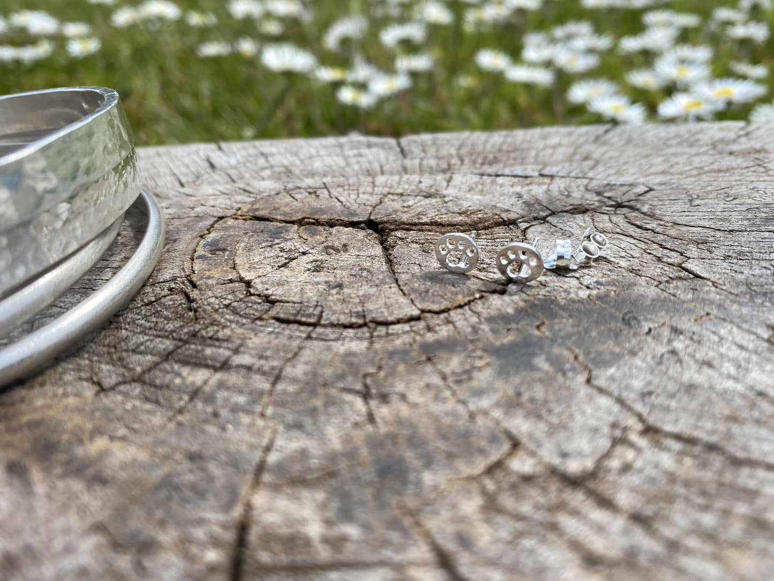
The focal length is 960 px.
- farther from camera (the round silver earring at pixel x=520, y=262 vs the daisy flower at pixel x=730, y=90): The daisy flower
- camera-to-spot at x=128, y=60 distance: 39 centimetres
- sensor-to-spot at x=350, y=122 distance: 34 centimetres
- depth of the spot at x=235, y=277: 18 centimetres
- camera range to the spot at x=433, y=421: 14 centimetres
